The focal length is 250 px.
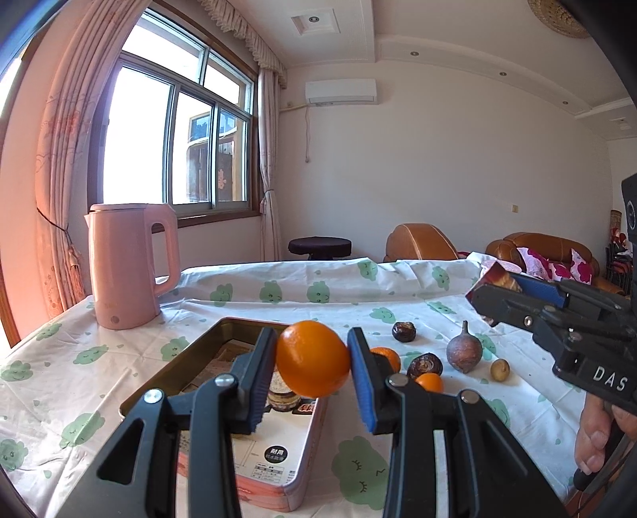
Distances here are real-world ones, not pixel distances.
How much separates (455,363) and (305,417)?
0.18m

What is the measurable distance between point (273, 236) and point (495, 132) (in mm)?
2875

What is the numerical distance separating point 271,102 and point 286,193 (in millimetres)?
1051

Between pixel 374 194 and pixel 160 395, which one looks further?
pixel 374 194

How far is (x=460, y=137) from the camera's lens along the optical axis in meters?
2.01

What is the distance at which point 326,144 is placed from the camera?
7.859ft

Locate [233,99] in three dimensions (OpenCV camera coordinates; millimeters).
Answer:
(-801, -1783, 1944)

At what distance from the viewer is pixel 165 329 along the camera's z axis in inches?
13.40

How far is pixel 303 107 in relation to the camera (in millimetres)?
2323

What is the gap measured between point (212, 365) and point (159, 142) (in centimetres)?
151.9

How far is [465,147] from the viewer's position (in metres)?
2.03

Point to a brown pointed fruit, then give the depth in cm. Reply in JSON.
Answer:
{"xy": [464, 352], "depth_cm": 23.2}

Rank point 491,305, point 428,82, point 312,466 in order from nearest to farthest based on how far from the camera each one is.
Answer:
point 491,305 < point 312,466 < point 428,82

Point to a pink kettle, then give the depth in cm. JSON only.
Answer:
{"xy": [127, 267], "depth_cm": 32.4}

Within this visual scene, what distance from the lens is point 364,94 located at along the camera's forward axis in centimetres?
204.1

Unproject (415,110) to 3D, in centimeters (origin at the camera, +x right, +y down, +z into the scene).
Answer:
(113.6, -177.1, 206.1)

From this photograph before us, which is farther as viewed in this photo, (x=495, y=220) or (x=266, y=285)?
(x=495, y=220)

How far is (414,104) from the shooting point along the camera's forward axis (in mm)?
2043

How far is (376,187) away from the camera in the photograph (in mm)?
2400

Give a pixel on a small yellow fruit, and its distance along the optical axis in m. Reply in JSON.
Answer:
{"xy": [499, 369], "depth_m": 0.207}

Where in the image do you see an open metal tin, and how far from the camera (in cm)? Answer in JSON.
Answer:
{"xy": [191, 358], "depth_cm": 23.3}
